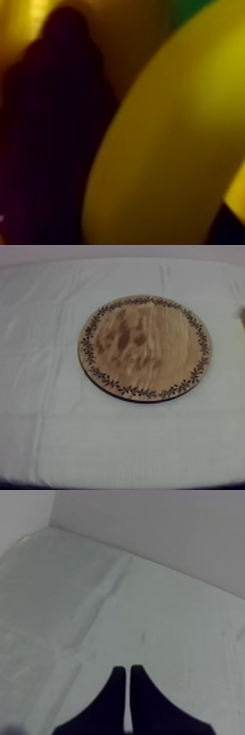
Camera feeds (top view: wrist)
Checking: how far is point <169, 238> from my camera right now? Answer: Approximately 9.3 centimetres.
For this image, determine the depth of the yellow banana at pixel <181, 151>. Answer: That's 8.9 centimetres.
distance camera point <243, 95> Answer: About 8.9 centimetres from the camera.
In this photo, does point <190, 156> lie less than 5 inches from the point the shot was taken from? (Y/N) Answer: Y
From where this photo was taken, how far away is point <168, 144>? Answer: That's 8.8 centimetres.
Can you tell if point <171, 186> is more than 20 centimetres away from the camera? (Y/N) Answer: N
